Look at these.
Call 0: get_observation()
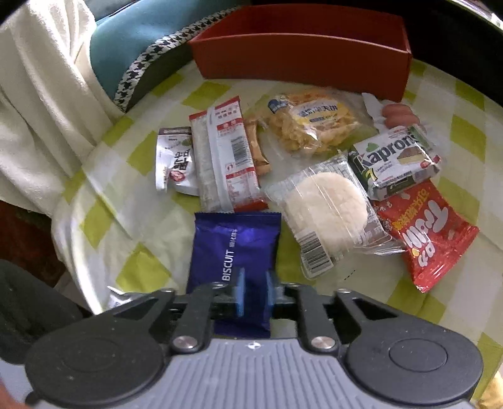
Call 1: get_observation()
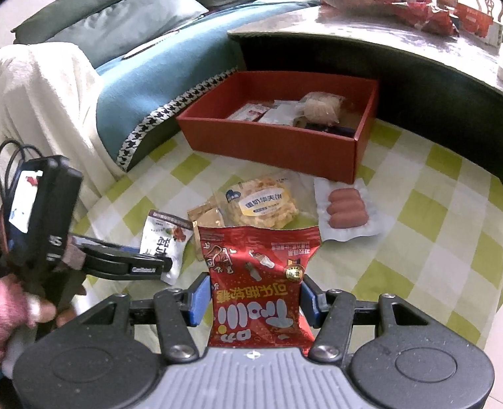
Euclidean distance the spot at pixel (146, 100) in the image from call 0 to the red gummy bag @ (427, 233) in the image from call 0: 16.2 in
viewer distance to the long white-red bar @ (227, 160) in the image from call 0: 8.4 in
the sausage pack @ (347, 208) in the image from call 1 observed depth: 10.3 in
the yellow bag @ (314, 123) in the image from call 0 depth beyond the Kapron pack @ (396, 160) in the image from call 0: 1.2 in
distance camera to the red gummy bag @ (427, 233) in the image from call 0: 5.8 in
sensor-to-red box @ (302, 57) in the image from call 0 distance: 8.6 in
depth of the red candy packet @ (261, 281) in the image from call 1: 4.9 in
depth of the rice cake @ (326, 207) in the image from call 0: 5.9 in
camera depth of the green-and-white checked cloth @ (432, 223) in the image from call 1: 9.1 in
